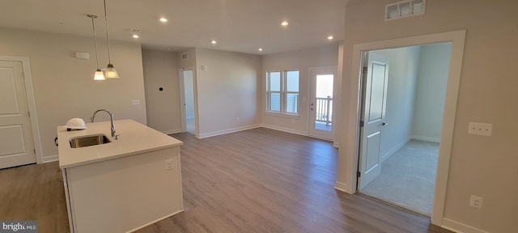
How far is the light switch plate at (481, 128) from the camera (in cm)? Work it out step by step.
Edge pixels: (468, 127), (492, 130)
Actual size ≈ 22.9 cm
Size in the image = √((492 − 468)² + (130 − 127)²) = 24 px
Focal length ≈ 220 px
Depth = focal length × actual size ÷ size in the image = 220 × 22.9 ÷ 24 = 209.9 cm
